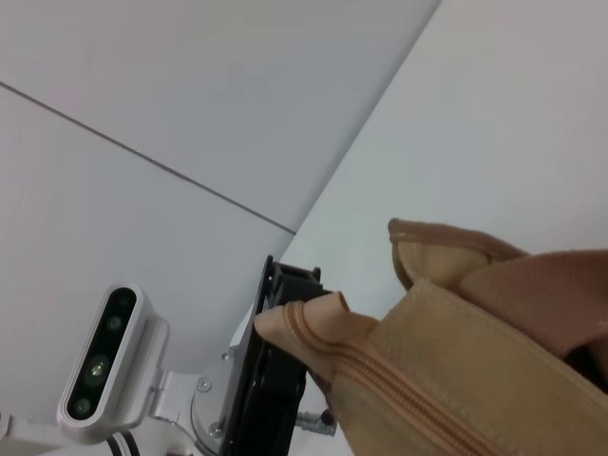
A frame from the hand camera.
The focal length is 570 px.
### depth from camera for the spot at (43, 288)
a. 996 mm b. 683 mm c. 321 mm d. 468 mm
b. 683 mm

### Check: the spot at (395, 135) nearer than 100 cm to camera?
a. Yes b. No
a. Yes

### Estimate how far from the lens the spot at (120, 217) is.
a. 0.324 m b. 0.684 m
b. 0.684 m

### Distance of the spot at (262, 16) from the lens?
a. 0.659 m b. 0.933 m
a. 0.659 m

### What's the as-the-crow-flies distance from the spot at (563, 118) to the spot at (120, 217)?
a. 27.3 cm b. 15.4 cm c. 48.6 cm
c. 48.6 cm

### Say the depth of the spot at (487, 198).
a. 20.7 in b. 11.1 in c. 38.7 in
a. 20.7 in

